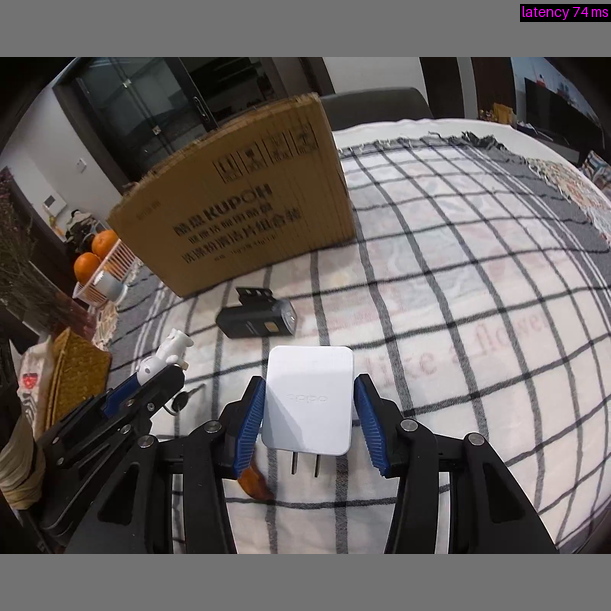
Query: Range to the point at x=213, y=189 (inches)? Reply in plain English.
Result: Roughly 6.4 in.
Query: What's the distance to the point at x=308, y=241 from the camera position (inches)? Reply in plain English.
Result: 9.0 in or so.
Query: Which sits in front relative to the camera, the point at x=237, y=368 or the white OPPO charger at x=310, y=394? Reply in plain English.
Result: Pretty sure it's the white OPPO charger at x=310, y=394.
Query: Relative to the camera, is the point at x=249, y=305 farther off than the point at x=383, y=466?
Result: Yes.
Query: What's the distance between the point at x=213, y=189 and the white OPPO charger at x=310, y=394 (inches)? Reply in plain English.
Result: ~6.8 in
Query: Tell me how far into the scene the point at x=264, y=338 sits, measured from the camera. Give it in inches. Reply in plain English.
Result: 8.1 in, roughly.
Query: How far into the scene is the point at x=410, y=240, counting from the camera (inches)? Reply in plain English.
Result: I'd estimate 8.4 in.
